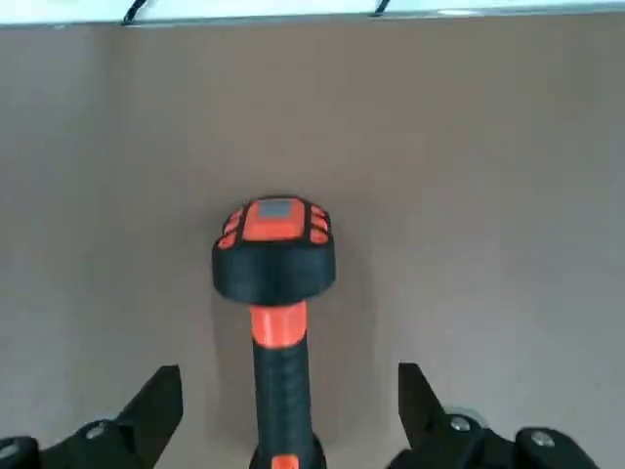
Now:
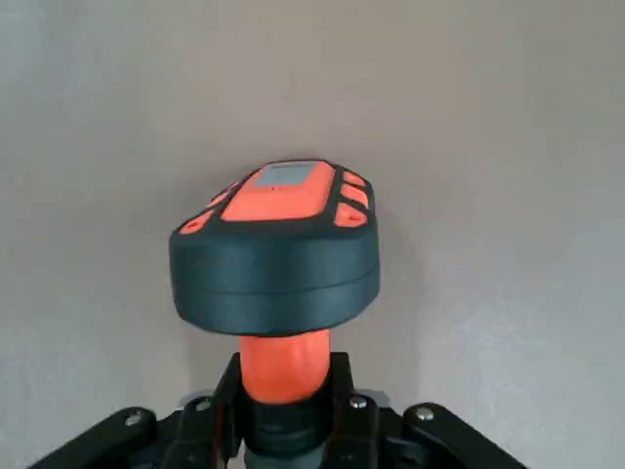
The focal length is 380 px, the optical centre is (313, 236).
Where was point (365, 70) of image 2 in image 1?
[325, 133]
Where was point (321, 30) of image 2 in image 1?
[295, 107]
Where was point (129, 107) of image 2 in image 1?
[166, 162]
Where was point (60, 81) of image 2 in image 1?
[119, 145]
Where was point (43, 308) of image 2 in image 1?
[109, 299]
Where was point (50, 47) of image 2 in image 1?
[113, 123]
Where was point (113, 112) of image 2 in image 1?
[155, 165]
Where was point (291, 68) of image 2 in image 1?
[275, 133]
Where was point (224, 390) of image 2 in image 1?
on the gripper
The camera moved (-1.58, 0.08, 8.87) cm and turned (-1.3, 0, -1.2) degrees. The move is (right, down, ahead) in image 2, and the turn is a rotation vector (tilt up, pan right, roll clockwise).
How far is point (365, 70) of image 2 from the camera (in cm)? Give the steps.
In image 1: (325, 133)
Lens distortion: small
Without the rotation = (325, 133) rotated by (1.3, 0, 1.2) degrees = (327, 124)
Shift in y = 124 - 70 = 54 px
Pixels from centre = 124 - 236 = -112 px
Depth = (focal length * move down - pixels from centre * move ahead) / shift = (380 * 0.08 - (-112) * 8.87) / 54 = (30.4 - (-993.44)) / 54 = 1023.84 / 54 = 19.0 cm
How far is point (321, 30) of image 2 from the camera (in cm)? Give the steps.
In image 1: (295, 107)
Lens distortion: small
Without the rotation = (295, 107) rotated by (1.3, 0, 1.2) degrees = (298, 97)
Shift in y = 97 - 30 = 67 px
Pixels from centre = 97 - 236 = -139 px
Depth = (focal length * move down - pixels from centre * move ahead) / shift = (380 * 0.08 - (-139) * 8.87) / 67 = (30.4 - (-1232.93)) / 67 = 1263.33 / 67 = 18.9 cm
